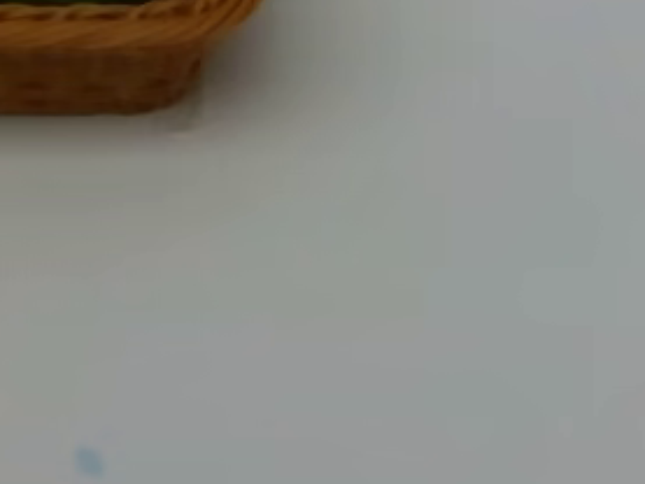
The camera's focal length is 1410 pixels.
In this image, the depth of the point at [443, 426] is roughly 46 centimetres.
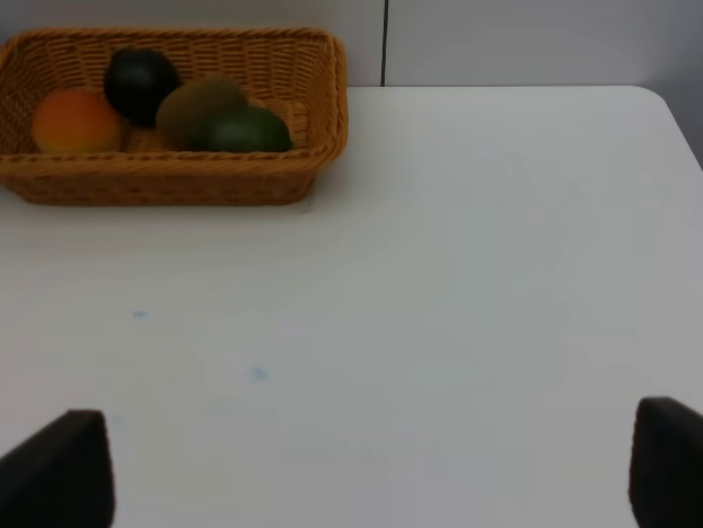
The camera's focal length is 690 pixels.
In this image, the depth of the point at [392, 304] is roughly 49 centimetres.
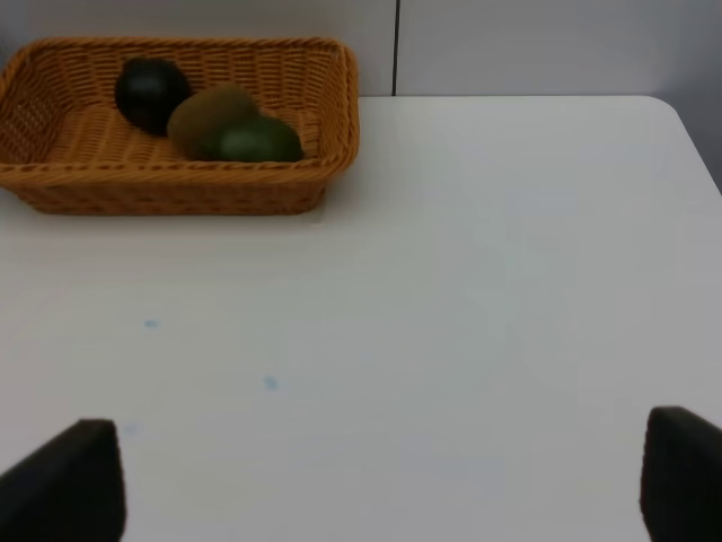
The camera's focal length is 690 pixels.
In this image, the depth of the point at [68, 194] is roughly 52 centimetres.
